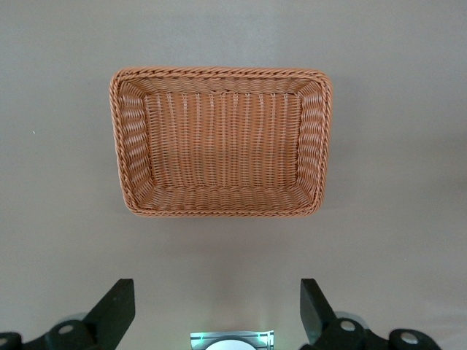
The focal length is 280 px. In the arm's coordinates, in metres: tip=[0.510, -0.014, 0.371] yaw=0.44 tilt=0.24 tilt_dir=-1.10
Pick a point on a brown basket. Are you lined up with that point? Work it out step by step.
Brown basket: at (220, 142)
Spot straight below the gripper: (227, 146)
Offset right in the picture ≈ -0.014 m
Offset up in the picture ≈ 0.007 m
Picture right, in the arm's axes = (cos(yaw), sin(yaw)) = (cos(0.44), sin(0.44)) = (0.905, 0.426)
Picture up, in the arm's axes = (-sin(yaw), cos(yaw)) = (-0.426, 0.905)
Move = offset right × picture right + offset up × picture up = -0.014 × (0.905, 0.426) + 0.007 × (-0.426, 0.905) = (-0.016, 0.000) m
New position = tip + move = (0.510, -0.014) + (-0.016, 0.000) = (0.494, -0.014) m
Distance to move = √((-0.016)² + 0.000²) = 0.016 m
Lined up (within 0.02 m)? 0.016 < 0.02, so yes
